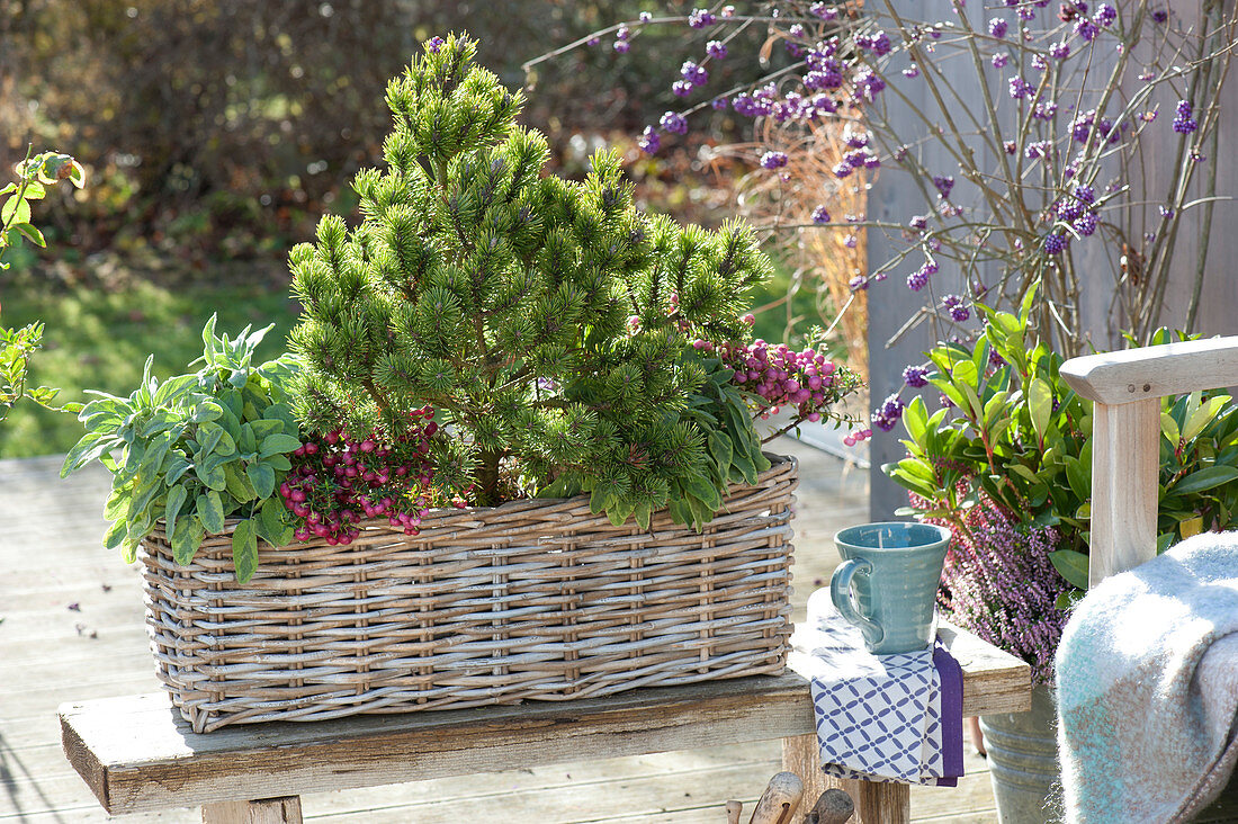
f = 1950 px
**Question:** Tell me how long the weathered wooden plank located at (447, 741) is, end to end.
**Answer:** Around 0.71 m

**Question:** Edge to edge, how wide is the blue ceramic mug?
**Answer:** Around 0.08 m

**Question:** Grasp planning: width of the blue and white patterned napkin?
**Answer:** Around 0.13 m

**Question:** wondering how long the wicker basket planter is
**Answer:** Around 0.47 m

